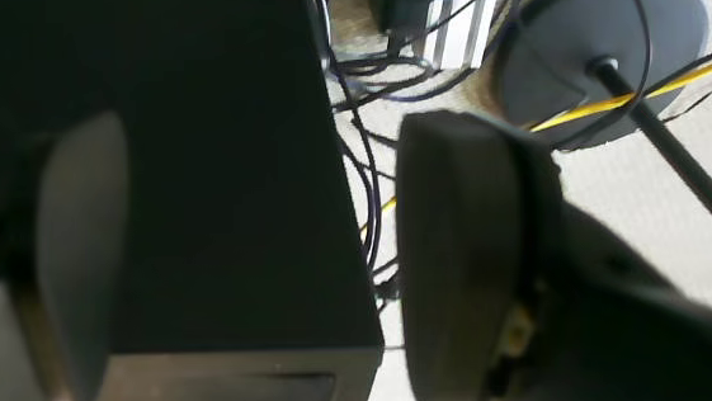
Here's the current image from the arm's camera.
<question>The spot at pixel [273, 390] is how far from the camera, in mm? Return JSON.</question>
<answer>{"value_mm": 243}</answer>
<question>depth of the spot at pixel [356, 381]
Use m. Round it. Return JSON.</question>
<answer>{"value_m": 0.25}</answer>
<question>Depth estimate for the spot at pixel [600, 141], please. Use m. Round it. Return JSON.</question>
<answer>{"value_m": 0.84}</answer>
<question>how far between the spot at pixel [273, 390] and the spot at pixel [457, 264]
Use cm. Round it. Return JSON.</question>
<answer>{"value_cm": 17}</answer>
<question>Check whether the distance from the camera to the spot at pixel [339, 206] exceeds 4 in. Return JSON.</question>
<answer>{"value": true}</answer>
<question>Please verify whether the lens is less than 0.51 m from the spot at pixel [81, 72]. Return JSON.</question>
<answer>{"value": true}</answer>
